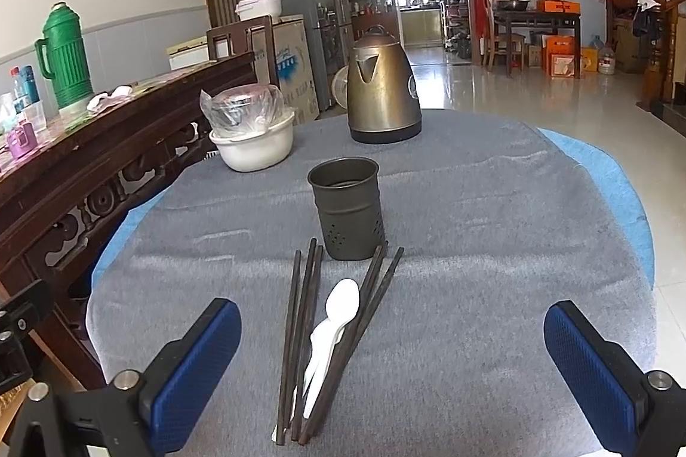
Real-world size, the brass kettle vs the dark metal utensil holder at 348,207: the larger one is the brass kettle.
The horizontal direction the bagged pot at 253,132 must move in the image to reach the brass kettle is right.
Sliding the brass kettle over to the dark metal utensil holder at 348,207 would move it in the image in this vertical direction: down.
The depth of the bagged pot at 253,132 relative to the dark metal utensil holder at 348,207, from the camera's perspective: farther.
the depth move for the brass kettle to reach the dark metal utensil holder at 348,207, relative to the camera, is closer
Looking at the image, the dark metal utensil holder at 348,207 is positioned relative to the bagged pot at 253,132 in this vertical direction: down.
